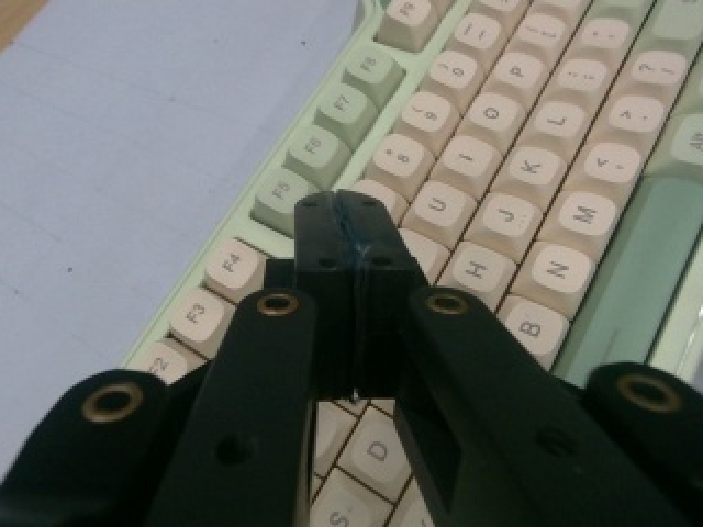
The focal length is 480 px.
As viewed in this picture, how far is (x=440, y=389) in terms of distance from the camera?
6.9cm

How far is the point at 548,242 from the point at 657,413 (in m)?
0.083

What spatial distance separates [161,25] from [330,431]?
0.252 metres

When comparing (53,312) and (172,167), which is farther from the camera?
(172,167)

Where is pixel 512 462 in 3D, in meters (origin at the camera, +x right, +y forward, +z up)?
(0.017, 0.052, -0.021)

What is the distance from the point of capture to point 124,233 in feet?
0.679

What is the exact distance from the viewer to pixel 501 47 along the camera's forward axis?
17.0 centimetres

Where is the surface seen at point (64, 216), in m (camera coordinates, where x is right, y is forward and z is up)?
(-0.138, 0.218, 0.023)

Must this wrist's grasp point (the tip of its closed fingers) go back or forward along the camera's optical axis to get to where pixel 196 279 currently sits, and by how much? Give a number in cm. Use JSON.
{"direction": "forward", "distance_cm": 3.7}

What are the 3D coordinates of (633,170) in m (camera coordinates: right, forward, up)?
(0.080, 0.143, 0.027)

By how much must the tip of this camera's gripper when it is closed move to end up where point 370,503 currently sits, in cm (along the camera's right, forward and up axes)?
(0.9, 1.1, -6.4)

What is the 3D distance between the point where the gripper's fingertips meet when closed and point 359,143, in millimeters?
68

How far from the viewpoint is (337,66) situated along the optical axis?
6.81 inches

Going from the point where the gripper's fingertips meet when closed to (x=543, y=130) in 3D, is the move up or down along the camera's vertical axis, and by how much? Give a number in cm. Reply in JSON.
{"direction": "up", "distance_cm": 3.7}

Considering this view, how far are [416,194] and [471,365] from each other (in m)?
0.093

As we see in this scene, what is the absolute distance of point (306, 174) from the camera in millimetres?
156

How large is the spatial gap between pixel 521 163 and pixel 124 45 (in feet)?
0.780

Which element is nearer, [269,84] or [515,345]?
[515,345]

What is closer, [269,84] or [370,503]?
[370,503]

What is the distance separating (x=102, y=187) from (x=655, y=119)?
0.731ft

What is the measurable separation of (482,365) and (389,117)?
11.8 cm

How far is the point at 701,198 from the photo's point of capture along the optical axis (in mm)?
138

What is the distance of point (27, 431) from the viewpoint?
17.5 cm

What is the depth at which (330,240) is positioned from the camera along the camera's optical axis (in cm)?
9.8

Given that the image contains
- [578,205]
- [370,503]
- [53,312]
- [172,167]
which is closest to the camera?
[370,503]

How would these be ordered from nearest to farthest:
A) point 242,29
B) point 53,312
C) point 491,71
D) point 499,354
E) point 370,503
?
point 499,354 → point 370,503 → point 491,71 → point 53,312 → point 242,29

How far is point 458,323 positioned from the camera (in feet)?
0.249
